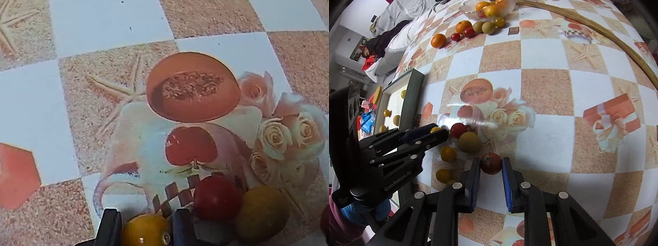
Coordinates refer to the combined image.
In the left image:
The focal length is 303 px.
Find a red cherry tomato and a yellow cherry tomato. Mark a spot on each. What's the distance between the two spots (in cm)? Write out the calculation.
Red cherry tomato: at (216, 197), depth: about 12.5 cm
Yellow cherry tomato: at (146, 238), depth: about 10.9 cm
Difference across the image: about 3.2 cm
Depth difference = 12.5 - 10.9 = 1.6 cm
Straight-line distance = sqrt(difference across the image^2 + depth difference^2) = sqrt(3.2^2 + 1.6^2) = 3.6 cm
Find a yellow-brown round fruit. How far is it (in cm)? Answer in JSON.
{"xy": [262, 213], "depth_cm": 12.3}
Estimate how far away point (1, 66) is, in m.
0.144
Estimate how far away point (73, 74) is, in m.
0.149
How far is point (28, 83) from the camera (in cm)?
14.4
